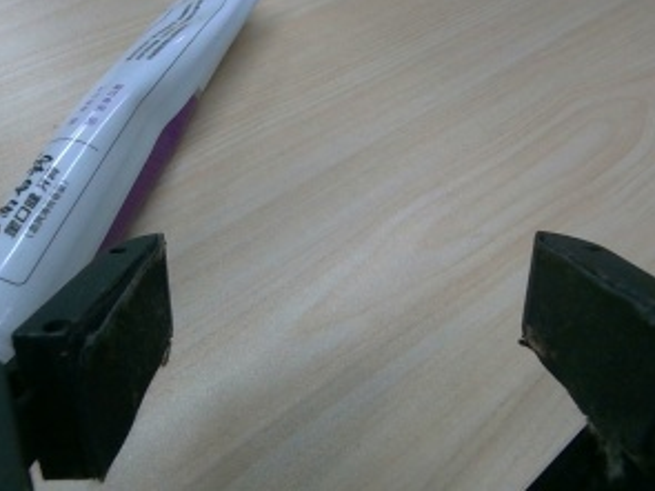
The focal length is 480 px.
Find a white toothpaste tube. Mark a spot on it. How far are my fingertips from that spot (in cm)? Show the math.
Where the fingertips would meet: at (352, 256), depth ≈ 11.4 cm
White toothpaste tube: at (61, 218), depth ≈ 12.5 cm
Forward = object depth - fingertip depth = 12.5 - 11.4 = 1.1 cm
Right of the fingertips ≈ -7.5 cm
Down from the fingertips ≈ -0.9 cm
Straight-line distance = √(forward² + right² + down²) = √(1.1² + (-7.5)² + (-0.9)²) = 7.6 cm
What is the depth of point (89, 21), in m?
0.21
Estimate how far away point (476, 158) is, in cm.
18.0
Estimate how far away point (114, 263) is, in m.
0.08
